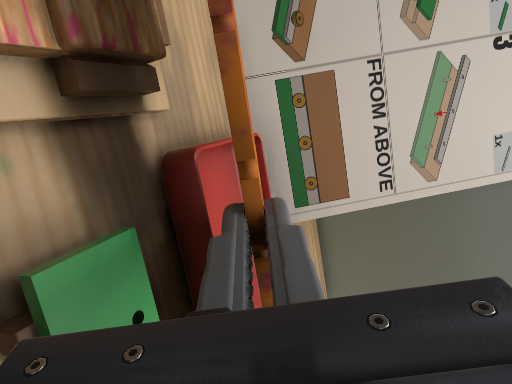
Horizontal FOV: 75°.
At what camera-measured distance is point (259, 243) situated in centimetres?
15.3

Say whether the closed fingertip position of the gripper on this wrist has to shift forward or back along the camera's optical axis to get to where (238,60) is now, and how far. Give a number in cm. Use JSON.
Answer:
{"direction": "back", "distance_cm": 4.3}

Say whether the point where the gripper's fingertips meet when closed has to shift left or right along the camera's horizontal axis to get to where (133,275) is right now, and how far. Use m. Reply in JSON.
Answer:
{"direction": "left", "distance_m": 0.059}

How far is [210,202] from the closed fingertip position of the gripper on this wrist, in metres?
0.099

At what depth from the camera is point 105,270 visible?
14.4cm

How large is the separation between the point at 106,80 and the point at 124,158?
0.050 metres

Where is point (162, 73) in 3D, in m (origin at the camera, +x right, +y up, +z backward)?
(-0.062, 0.079, -0.221)

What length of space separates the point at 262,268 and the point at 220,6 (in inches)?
4.35

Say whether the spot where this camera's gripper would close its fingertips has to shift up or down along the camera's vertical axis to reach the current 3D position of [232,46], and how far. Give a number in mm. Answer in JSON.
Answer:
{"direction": "up", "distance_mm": 65}

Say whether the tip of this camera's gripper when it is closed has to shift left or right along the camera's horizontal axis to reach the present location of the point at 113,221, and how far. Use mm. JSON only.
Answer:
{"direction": "left", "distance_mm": 77}

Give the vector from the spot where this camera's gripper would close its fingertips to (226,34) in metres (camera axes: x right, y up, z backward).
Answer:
(-0.011, 0.069, 0.046)

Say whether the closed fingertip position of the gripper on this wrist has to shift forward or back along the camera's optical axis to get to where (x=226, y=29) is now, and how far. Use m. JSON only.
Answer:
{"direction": "back", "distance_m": 0.046}

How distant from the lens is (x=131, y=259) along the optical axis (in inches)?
6.20

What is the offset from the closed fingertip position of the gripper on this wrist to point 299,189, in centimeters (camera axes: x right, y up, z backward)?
(4.2, 1.5, -16.0)

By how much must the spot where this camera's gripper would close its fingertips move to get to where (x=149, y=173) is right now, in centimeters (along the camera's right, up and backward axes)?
(-6.6, 2.4, -4.1)

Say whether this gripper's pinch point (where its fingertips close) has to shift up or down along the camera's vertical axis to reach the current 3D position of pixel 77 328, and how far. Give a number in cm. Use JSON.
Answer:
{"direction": "down", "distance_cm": 4.1}

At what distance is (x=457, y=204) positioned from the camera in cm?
43.2

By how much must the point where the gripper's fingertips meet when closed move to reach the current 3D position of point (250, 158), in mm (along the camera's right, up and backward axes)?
(-3, 27, 27)

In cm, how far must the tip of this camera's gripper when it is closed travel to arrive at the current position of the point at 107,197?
8.1
